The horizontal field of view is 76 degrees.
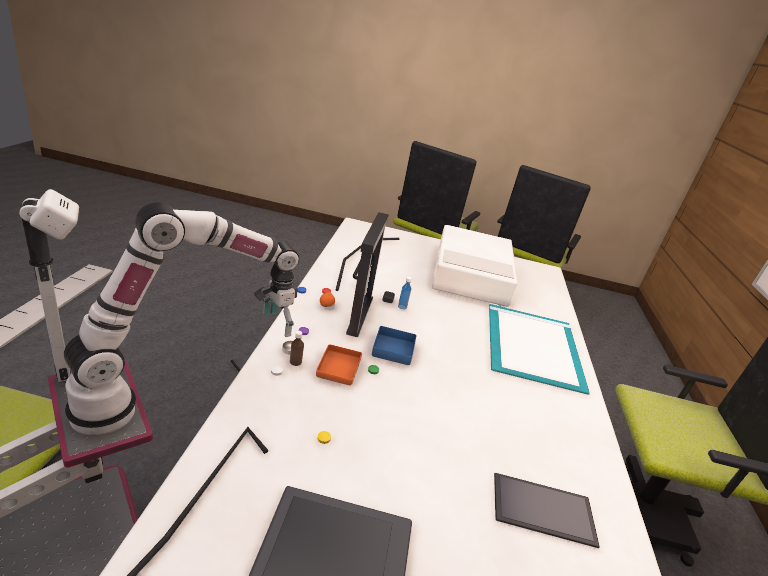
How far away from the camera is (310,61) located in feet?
12.98

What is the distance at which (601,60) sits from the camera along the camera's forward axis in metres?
3.60

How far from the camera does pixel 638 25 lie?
3.47 meters

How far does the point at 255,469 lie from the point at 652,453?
155.6 cm

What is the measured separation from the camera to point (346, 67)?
3.93m

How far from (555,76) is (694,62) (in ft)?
3.13

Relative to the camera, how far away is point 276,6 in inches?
149.88

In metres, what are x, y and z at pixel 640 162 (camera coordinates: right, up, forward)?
(2.045, 1.001, 3.890)

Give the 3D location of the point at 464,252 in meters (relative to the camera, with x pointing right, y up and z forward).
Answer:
(0.401, 0.177, 2.429)

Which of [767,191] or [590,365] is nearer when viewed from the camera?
[590,365]

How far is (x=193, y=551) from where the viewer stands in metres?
1.10

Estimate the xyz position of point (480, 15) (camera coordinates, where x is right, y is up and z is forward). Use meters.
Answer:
(0.712, 2.012, 3.602)

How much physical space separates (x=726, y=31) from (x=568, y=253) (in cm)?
186.6

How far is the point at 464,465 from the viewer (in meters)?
1.45

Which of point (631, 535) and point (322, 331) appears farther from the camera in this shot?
point (322, 331)

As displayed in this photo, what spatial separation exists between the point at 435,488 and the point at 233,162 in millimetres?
3873

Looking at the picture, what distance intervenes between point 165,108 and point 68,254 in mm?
1692

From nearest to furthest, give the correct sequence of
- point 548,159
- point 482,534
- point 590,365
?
point 482,534 < point 590,365 < point 548,159

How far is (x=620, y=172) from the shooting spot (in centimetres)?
395.1

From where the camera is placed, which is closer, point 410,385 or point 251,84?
point 410,385

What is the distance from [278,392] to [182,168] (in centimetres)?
370.6

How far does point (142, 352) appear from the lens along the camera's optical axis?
105.64 inches

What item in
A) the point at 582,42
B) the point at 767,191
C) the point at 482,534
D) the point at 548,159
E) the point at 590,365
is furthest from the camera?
the point at 548,159
